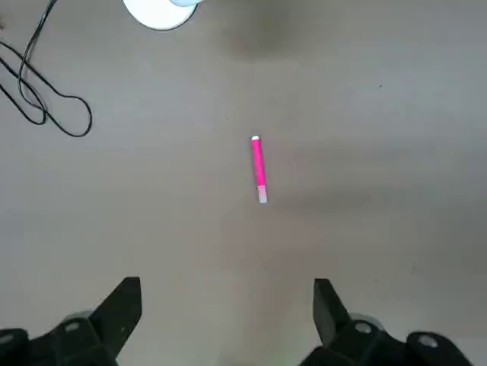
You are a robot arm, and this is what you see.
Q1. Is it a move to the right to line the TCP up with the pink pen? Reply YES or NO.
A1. YES

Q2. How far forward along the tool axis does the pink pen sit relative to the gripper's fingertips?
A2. About 43.5 centimetres.

